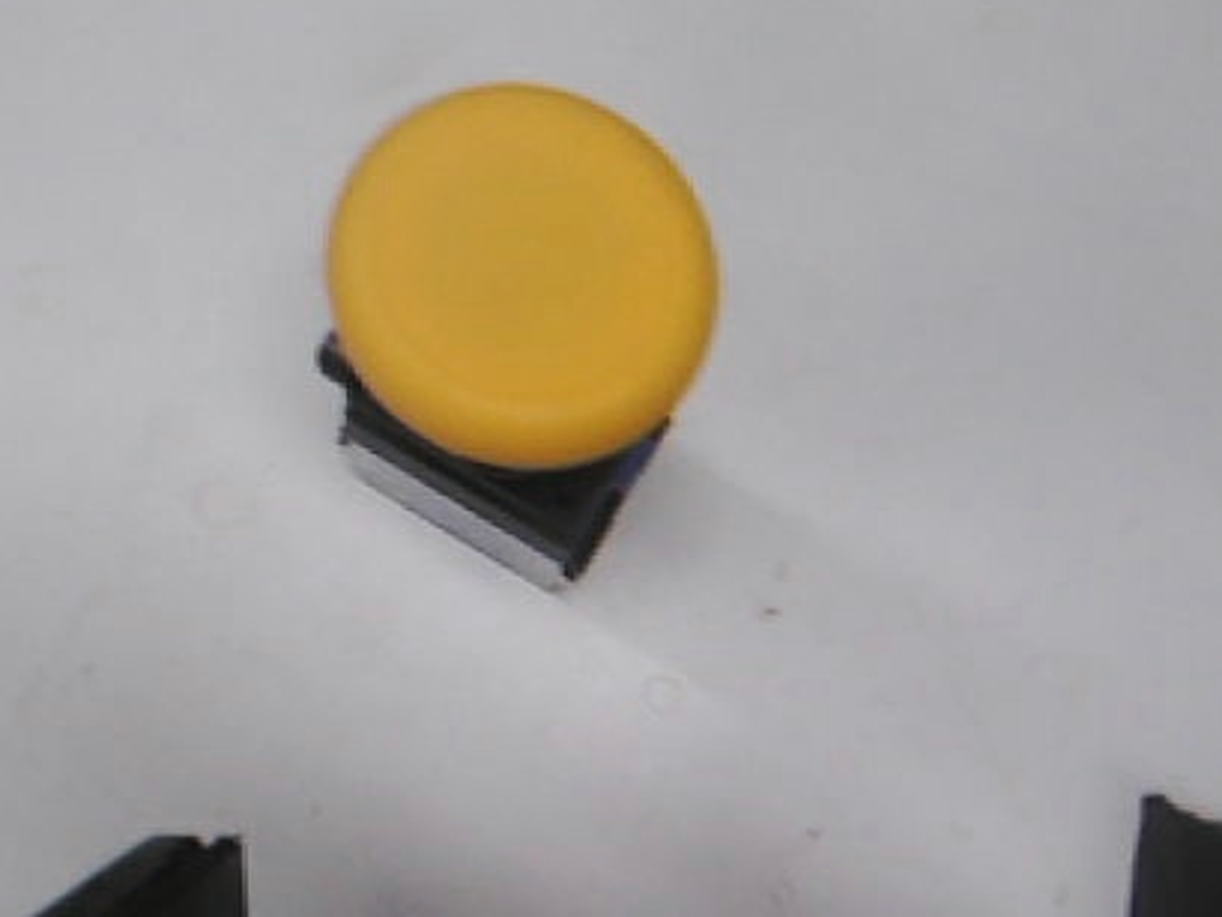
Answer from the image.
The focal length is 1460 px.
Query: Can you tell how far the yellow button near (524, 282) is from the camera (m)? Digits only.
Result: 0.143
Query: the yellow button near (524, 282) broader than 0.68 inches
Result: yes
